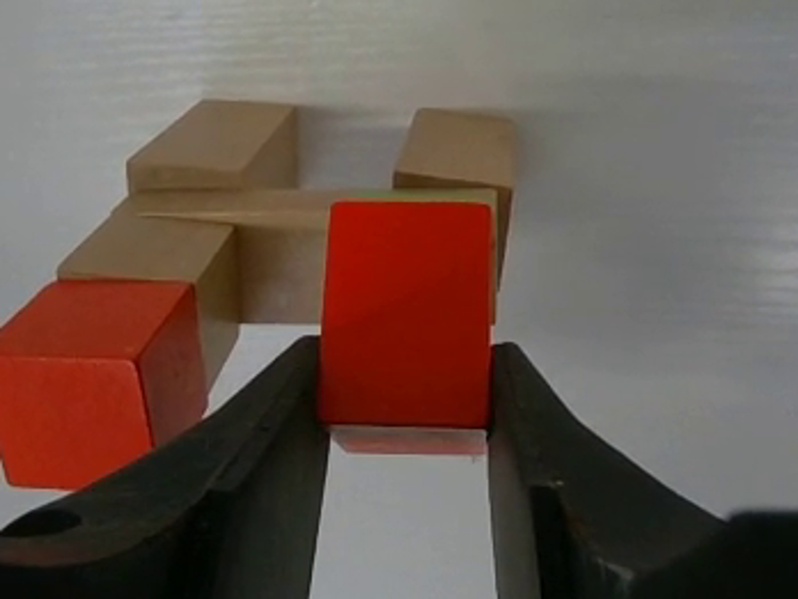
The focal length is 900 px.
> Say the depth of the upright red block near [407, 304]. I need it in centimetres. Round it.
Roughly 13 centimetres from the viewpoint.
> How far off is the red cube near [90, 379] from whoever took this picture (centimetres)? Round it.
Close to 13 centimetres.
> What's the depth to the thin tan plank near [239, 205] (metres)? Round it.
The depth is 0.17 metres.
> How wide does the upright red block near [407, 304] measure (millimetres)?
My estimate is 25 millimetres.
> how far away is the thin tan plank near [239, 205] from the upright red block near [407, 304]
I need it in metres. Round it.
Best guess: 0.05 metres.
